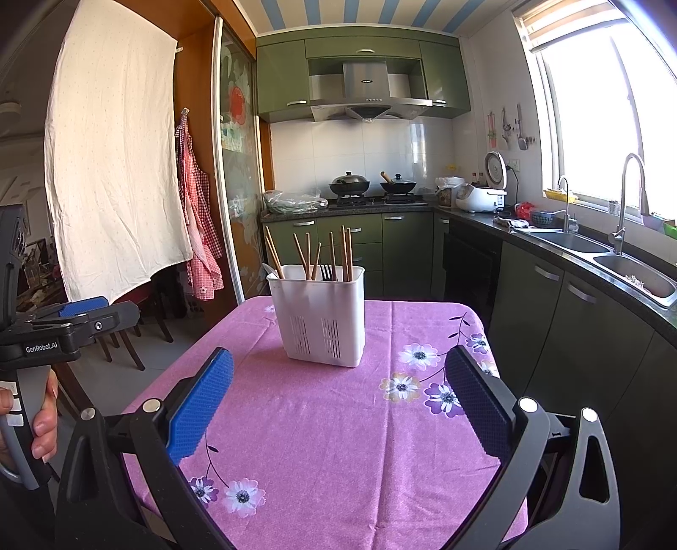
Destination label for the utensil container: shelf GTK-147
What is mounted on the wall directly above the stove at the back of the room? It is a metal range hood.
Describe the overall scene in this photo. A kitchen is seen from over a cloth-covered table, with a container of chopsticks and other utensils standing on it. Behind it are cabinets, a stove with two pans, and a counter with a double sink beneath a bright window. Black gripper parts with blue pads show in the foreground, and a hand holds another device at the left edge.
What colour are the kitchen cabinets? Dark green
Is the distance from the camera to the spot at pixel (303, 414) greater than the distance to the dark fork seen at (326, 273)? no
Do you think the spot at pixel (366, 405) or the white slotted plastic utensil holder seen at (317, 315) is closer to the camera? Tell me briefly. It's the spot at pixel (366, 405).
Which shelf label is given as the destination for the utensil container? GTK-147
